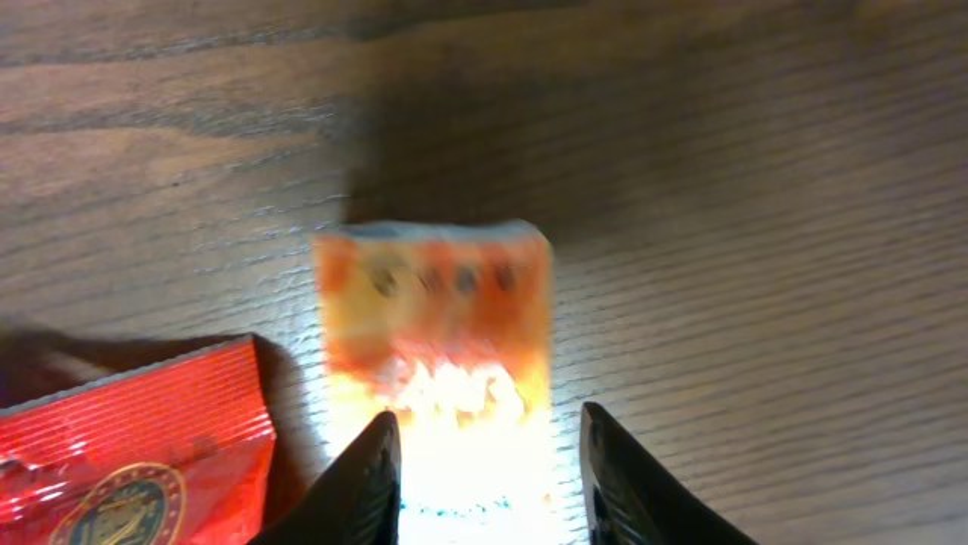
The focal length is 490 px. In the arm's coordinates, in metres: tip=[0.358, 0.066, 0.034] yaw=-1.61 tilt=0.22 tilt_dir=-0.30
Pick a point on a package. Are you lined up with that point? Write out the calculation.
Package: at (136, 453)
Spot straight below the gripper: (470, 361)
Error right in the image ≈ -0.081 m
Error up in the image ≈ -0.015 m
Image right, in the arm's axes = (cos(yaw), sin(yaw)) = (cos(-1.61), sin(-1.61)) = (-0.039, -0.999)
Image up, in the arm's axes = (-sin(yaw), cos(yaw)) = (0.999, -0.039)
Move = error right × image right + error up × image up = -0.081 × (-0.039, -0.999) + (-0.015) × (0.999, -0.039) = (-0.012, 0.082) m
New position = tip + move = (0.358, 0.066) + (-0.012, 0.082) = (0.346, 0.148) m
Length of the move = √((-0.012)² + 0.082²) = 0.083 m
Lined up (within 0.02 m)? 0.083 ≥ 0.02, so no
